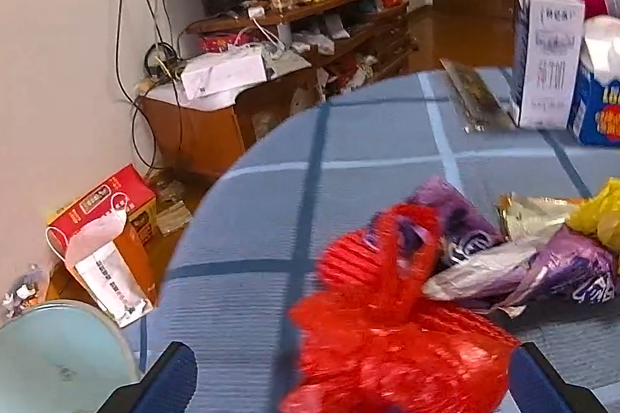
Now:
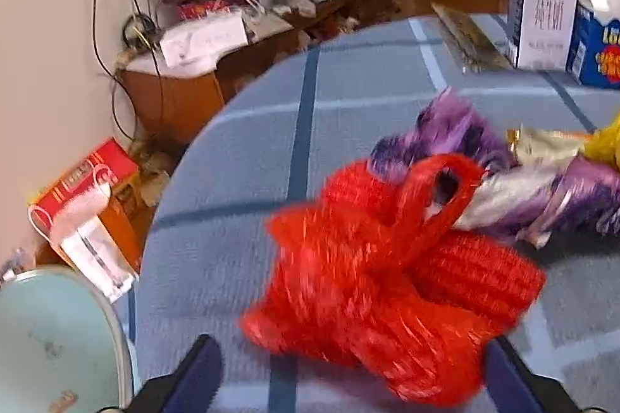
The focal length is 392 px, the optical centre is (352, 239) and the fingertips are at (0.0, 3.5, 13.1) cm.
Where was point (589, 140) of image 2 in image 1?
[577, 208]
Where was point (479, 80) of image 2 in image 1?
[480, 141]
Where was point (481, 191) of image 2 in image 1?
[462, 267]
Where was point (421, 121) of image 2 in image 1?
[411, 204]
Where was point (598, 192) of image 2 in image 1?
[574, 265]
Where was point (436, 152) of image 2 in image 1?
[423, 231]
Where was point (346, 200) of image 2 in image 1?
[342, 266]
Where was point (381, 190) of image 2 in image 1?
[374, 258]
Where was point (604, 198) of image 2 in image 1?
[580, 270]
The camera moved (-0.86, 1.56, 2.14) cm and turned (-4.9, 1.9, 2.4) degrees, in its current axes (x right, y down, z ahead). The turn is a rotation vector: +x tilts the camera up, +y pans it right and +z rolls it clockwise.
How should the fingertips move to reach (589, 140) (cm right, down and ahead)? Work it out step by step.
Match in image 1: (577, 208)
Lens distortion: too large to triangulate
Depth by eye ~ 18.2 cm
Right of the camera ~ 13.0 cm
Down from the camera ~ -5.4 cm
Offset = (right, down, depth) - fingertips = (13.0, -5.4, 18.2) - (0.0, 3.5, 13.1) = (13.0, -8.9, 5.1) cm
Would the fingertips close on that exact spot? no
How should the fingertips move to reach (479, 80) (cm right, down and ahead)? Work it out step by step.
Match in image 1: (480, 141)
Lens distortion: too large to triangulate
Depth by eye ~ 30.1 cm
Right of the camera ~ 10.8 cm
Down from the camera ~ -13.5 cm
Offset = (right, down, depth) - fingertips = (10.8, -13.5, 30.1) - (0.0, 3.5, 13.1) = (10.8, -17.0, 17.0) cm
Would the fingertips close on that exact spot? no
